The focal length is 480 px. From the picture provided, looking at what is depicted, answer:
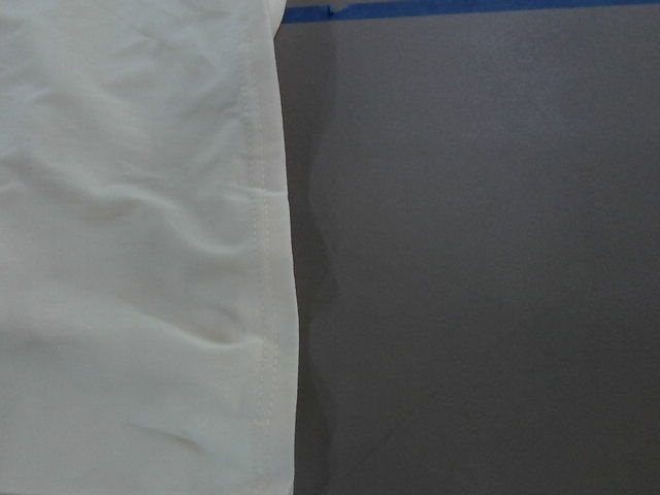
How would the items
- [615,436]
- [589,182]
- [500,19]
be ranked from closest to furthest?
[615,436]
[589,182]
[500,19]

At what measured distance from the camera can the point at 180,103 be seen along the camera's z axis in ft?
0.881

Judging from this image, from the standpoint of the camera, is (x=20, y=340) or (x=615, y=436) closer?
(x=615, y=436)

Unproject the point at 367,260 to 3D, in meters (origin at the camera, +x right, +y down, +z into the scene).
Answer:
(0.018, 0.007, 0.240)

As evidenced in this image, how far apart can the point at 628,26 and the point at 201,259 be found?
0.252 meters

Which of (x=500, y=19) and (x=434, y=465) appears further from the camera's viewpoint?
(x=500, y=19)

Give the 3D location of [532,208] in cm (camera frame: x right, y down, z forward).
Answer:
(9.9, -1.8, 23.5)

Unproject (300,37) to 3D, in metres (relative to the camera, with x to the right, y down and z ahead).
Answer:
(-0.017, -0.118, 0.269)

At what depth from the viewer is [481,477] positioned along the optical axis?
0.705 feet

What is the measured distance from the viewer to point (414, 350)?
0.229m

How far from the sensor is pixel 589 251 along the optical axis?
0.227m

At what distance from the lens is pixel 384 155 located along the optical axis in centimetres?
25.0

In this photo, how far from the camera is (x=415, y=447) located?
221mm

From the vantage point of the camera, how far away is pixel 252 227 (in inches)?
9.78

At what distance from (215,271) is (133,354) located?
58 millimetres

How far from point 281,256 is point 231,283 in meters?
0.029

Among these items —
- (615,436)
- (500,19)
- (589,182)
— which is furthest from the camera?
(500,19)

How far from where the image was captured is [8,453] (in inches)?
9.44

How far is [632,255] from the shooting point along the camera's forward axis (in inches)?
8.83

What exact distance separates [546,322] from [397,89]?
0.460 ft

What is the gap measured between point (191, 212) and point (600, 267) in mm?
206

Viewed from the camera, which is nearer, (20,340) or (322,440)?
(322,440)

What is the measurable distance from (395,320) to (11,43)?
0.288 metres
